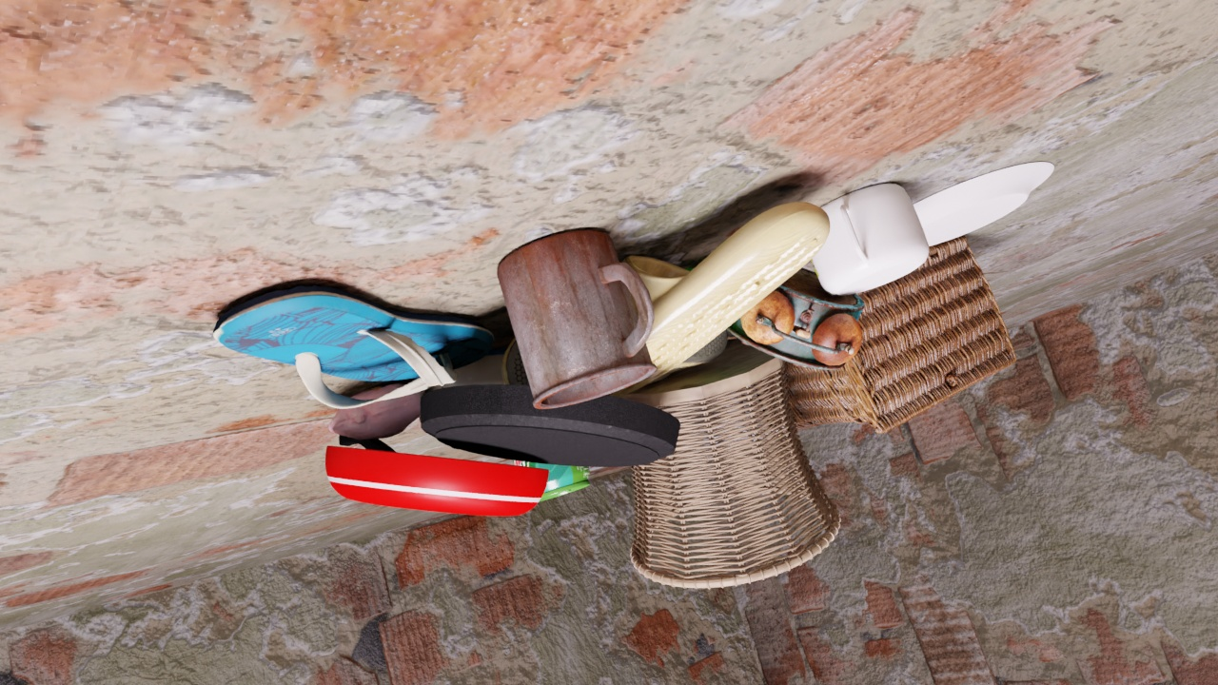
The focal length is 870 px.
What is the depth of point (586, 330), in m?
0.561
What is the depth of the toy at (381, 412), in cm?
85.4
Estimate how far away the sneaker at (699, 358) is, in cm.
83.4
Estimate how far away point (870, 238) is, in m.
0.702
